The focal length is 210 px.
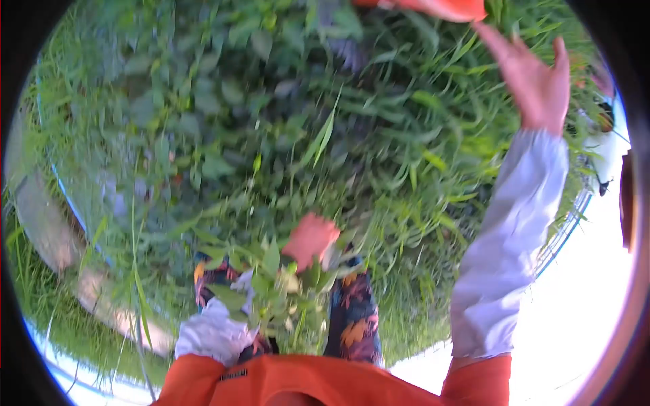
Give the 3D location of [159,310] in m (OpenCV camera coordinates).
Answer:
(-0.881, 0.602, 0.766)

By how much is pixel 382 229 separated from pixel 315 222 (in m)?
0.288

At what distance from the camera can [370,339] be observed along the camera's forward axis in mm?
458

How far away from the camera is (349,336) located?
0.466m

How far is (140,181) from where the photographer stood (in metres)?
0.335

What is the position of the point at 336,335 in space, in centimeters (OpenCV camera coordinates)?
(4.7, 36.7, 48.3)

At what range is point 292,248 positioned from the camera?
37.8 cm

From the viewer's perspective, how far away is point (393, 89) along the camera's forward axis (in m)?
0.426

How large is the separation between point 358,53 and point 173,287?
99.9 cm

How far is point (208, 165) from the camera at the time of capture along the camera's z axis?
0.324 metres

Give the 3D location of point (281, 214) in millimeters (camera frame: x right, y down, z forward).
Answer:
(-94, 33, 517)

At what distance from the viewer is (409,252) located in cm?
101.4

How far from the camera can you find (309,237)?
0.391 metres

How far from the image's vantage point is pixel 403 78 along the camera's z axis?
1.631ft
